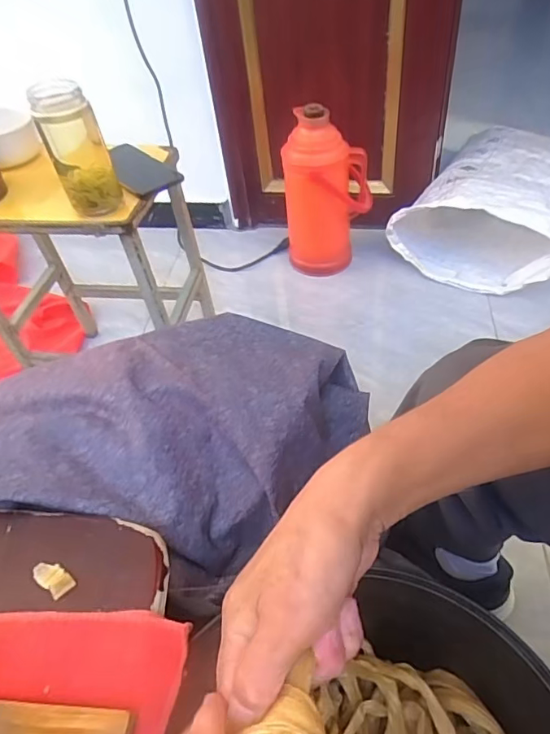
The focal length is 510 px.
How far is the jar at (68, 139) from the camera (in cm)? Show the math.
Opposite edges: (49, 79), (101, 216)
Physical span: about 18.4 cm
Apparent span = sqrt((101 - 49)^2 + (216 - 79)^2) = 147 px
Distance from the camera = focal length * physical span / apparent span = 510 * 18.4 / 147 = 63.8 cm
